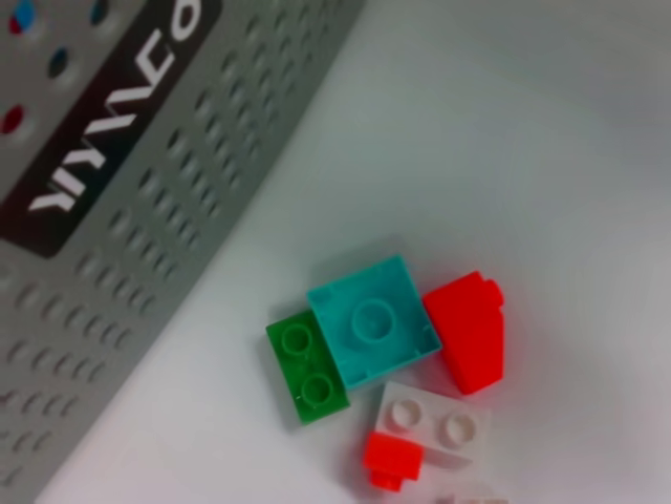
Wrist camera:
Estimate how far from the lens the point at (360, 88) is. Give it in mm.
Estimated at 217 millimeters.
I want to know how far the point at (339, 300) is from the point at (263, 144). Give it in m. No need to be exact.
Around 0.05 meters.
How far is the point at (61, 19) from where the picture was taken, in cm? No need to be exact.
Around 8 centimeters.
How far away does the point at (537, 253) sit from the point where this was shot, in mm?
Roughly 202 millimeters from the viewpoint.
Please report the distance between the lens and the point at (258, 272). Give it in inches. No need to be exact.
The point at (258, 272) sits about 8 inches away.
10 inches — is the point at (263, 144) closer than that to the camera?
yes
